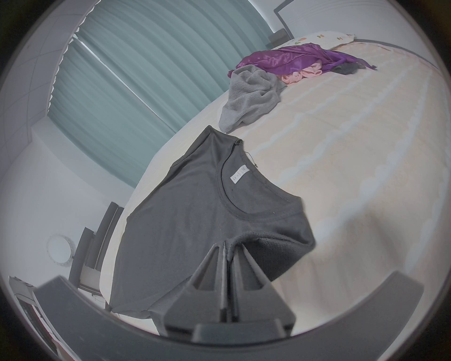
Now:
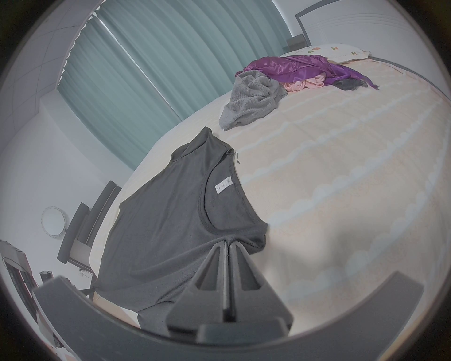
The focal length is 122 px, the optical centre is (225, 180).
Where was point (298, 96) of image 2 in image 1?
[299, 86]
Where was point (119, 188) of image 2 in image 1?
[121, 208]
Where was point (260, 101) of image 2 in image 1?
[263, 96]
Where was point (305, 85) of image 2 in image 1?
[303, 75]
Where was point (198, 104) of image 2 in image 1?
[190, 114]
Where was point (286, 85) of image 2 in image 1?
[283, 78]
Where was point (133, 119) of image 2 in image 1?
[127, 137]
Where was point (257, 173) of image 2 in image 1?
[283, 176]
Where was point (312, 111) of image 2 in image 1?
[322, 99]
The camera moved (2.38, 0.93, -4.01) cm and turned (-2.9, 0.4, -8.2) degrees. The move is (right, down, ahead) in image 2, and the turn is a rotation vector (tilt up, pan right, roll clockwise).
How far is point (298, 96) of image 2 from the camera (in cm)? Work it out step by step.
Match in image 1: (299, 86)
Lens distortion: too large to triangulate
Depth ≈ 27.7 cm
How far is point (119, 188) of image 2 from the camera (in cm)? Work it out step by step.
Match in image 1: (121, 208)
Lens distortion: too large to triangulate
Depth ≈ 183.7 cm
